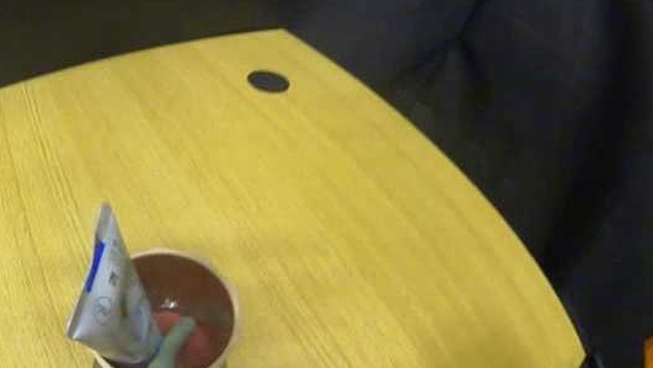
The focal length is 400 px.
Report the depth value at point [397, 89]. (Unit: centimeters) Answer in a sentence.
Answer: From the viewpoint of this photo, point [397, 89] is 73.6 centimeters away.
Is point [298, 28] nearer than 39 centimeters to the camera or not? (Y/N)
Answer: N
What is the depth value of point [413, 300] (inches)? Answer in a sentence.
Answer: The estimated depth of point [413, 300] from the camera is 15.5 inches.
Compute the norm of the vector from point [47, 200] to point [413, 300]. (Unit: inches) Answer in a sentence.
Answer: The real-world distance between point [47, 200] and point [413, 300] is approximately 15.7 inches.
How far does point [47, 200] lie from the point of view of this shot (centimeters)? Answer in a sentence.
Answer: The depth of point [47, 200] is 32.2 centimeters.
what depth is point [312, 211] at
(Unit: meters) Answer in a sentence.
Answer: Point [312, 211] sits 0.421 meters from the camera.
